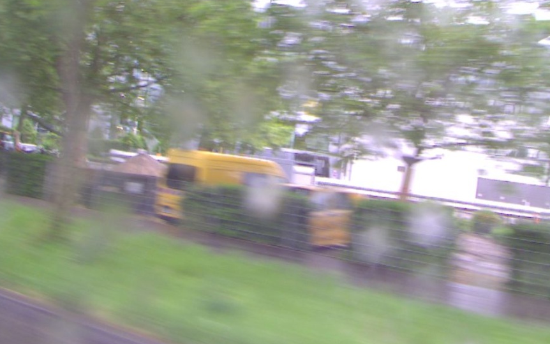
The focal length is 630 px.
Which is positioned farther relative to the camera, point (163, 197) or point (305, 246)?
point (163, 197)

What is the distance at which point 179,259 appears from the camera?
9.69 m

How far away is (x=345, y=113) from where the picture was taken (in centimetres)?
2288

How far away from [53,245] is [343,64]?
10197 millimetres

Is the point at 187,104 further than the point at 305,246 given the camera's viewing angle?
Yes

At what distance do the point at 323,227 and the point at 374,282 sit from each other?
7.20 meters

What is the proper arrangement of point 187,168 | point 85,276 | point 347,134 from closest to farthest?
1. point 85,276
2. point 187,168
3. point 347,134

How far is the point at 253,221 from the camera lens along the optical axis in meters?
16.6

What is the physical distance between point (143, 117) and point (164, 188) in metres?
13.2

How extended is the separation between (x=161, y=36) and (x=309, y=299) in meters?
15.2

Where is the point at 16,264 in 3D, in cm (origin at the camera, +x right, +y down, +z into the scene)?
(-299, 105, 767)

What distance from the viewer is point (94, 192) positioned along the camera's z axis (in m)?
23.2

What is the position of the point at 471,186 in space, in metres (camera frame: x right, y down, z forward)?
(21.38, 1.51, 66.65)

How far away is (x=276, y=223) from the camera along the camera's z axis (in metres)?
16.1

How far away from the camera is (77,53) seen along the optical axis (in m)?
9.56

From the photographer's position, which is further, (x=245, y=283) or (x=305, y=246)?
(x=305, y=246)

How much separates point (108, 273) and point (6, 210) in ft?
27.5

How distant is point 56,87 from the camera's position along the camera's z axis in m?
26.0

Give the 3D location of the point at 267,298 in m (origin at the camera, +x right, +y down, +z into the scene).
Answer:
(-0.09, 1.55, 7.97)

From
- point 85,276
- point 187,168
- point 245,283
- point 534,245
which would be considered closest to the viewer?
point 85,276

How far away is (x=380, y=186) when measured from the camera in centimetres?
5965

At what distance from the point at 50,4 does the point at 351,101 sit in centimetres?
1006

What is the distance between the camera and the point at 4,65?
72.6 feet
